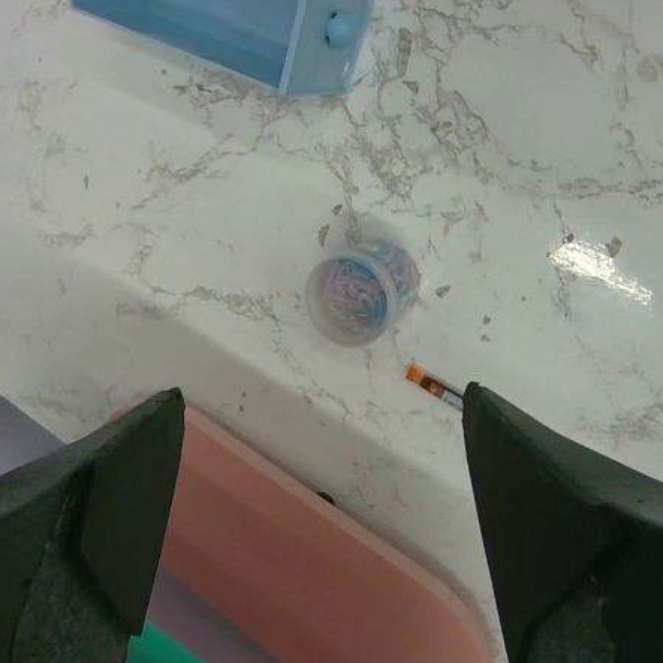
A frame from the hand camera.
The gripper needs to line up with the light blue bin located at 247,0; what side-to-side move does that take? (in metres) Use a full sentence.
Lining my fingers up with the light blue bin located at 247,0 takes a sideways move of 0.050 metres to the left.
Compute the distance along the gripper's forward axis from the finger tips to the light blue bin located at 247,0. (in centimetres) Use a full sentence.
Ignoring sideways offset, the light blue bin located at 247,0 is ahead of the fingertips along the gripper's axis by 32.5 centimetres.
